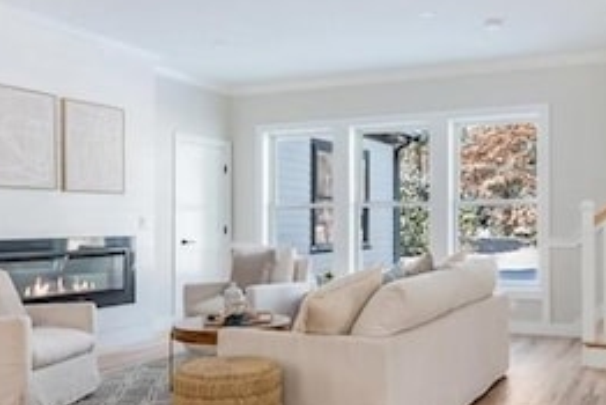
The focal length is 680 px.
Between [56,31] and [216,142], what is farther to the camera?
[216,142]

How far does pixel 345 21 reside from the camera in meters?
5.34

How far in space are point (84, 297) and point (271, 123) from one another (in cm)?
296

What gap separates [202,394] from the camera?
9.25 feet

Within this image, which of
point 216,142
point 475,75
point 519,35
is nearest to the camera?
point 519,35

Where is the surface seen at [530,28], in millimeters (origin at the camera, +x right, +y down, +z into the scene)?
(1875, -1418, 5380)

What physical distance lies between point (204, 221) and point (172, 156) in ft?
2.78

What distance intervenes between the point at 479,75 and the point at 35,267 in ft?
14.1

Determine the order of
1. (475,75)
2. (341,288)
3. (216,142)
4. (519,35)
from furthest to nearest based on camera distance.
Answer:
1. (216,142)
2. (475,75)
3. (519,35)
4. (341,288)

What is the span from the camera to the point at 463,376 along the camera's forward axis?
3.72 metres

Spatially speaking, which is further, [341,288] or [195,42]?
[195,42]

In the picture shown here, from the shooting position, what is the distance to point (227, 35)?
5843 mm

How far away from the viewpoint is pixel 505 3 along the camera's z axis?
4784 mm

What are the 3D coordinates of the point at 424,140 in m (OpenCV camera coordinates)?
(1.33, -0.67, 7.19)

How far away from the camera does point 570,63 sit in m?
6.18

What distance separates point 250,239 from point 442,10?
152 inches

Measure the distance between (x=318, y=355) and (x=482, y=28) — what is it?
347 cm

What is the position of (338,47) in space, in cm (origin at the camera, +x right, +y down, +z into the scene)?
(35, -138, 611)

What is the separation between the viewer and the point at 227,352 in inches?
129

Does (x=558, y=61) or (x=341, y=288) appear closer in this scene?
(x=341, y=288)

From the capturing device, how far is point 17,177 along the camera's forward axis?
5422 mm

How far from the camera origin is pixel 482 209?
6774 millimetres

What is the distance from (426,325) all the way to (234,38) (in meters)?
3.48
